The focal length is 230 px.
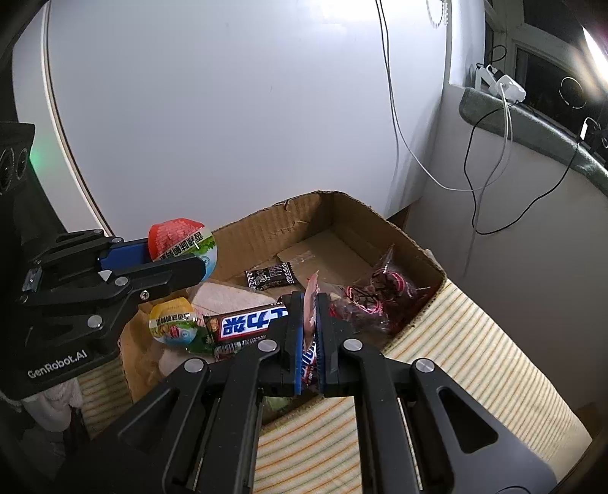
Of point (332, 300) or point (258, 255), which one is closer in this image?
point (332, 300)

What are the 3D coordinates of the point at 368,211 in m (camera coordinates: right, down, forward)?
(0.063, -0.030, 0.230)

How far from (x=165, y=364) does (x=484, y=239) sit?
24.54 inches

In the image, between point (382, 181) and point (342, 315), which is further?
point (382, 181)

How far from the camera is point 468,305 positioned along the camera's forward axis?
8.15 inches

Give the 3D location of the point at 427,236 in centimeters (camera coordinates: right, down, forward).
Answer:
(34.3, -1.2, 59.6)

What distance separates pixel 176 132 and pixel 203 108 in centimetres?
3.3

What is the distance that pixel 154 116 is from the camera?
154 millimetres

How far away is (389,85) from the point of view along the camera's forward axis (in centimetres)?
28.7

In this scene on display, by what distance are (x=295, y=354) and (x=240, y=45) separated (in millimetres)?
245

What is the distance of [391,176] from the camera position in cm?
43.0

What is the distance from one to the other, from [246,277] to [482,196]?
503 mm

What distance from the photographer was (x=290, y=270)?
0.249 meters

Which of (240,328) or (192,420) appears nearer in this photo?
(192,420)

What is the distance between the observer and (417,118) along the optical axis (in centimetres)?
37.3

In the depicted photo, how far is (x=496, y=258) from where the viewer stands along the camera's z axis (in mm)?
425

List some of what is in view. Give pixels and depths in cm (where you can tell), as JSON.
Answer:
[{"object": "cardboard box", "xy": [379, 224], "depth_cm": 22.3}, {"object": "red bag", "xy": [377, 297], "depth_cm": 18.8}, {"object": "chocolate bar", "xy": [242, 323], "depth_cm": 15.1}, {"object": "thin pink wrapper", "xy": [311, 303]}]

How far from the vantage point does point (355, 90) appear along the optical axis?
265 mm
